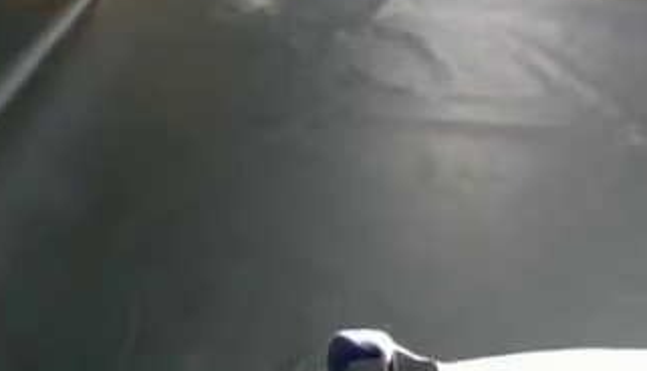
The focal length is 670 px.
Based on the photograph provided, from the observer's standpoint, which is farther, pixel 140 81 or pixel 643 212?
pixel 140 81

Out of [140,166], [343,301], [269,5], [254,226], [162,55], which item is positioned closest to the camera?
[343,301]

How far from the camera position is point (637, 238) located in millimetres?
299

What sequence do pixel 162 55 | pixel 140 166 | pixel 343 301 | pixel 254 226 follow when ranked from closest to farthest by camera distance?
pixel 343 301, pixel 254 226, pixel 140 166, pixel 162 55

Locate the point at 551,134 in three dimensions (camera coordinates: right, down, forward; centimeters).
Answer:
(12.9, -2.9, 36.8)

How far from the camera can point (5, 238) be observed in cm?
29.0

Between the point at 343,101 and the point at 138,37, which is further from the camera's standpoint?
the point at 138,37

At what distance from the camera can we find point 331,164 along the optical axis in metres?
0.340

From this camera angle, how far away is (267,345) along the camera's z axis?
0.809ft

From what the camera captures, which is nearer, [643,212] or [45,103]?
[643,212]

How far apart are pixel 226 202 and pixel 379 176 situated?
0.077 meters

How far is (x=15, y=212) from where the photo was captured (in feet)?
0.997

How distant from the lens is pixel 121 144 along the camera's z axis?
13.79 inches

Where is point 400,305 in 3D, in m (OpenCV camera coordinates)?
(0.031, 0.048, 0.264)

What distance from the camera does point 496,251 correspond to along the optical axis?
291mm

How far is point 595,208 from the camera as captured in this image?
316 millimetres

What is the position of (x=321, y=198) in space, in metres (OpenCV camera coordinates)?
(-0.001, 0.006, 0.317)

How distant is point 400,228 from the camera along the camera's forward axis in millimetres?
301

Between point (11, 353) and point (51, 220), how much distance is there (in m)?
0.075

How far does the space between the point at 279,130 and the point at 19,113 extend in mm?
142

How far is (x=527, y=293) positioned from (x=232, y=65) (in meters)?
0.237

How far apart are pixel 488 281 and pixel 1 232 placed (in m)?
0.211

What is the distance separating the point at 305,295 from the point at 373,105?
0.154m
